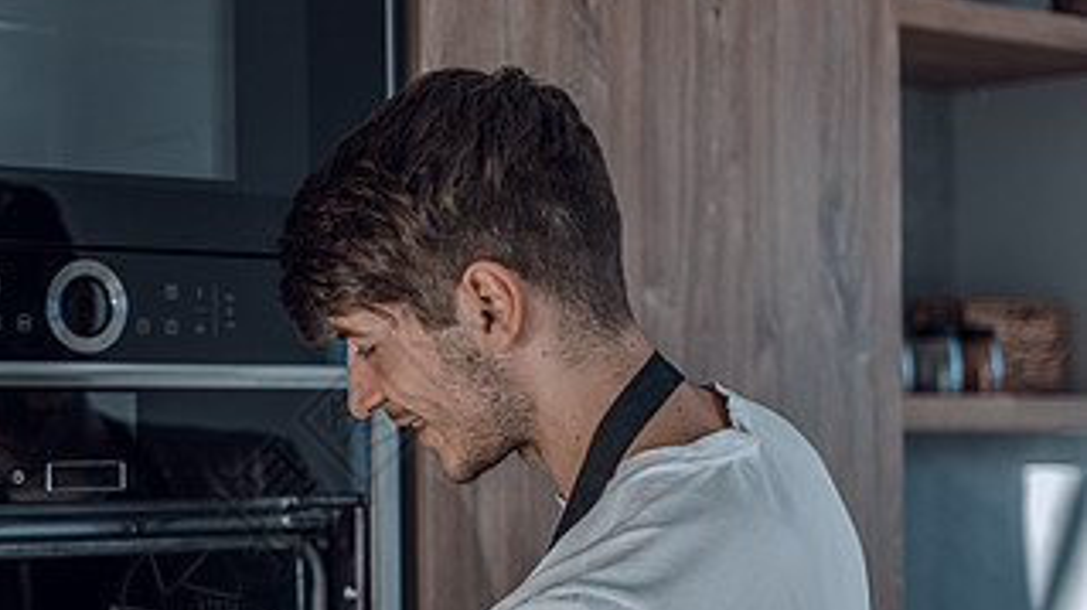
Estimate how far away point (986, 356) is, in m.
2.37
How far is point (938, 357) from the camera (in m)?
2.37
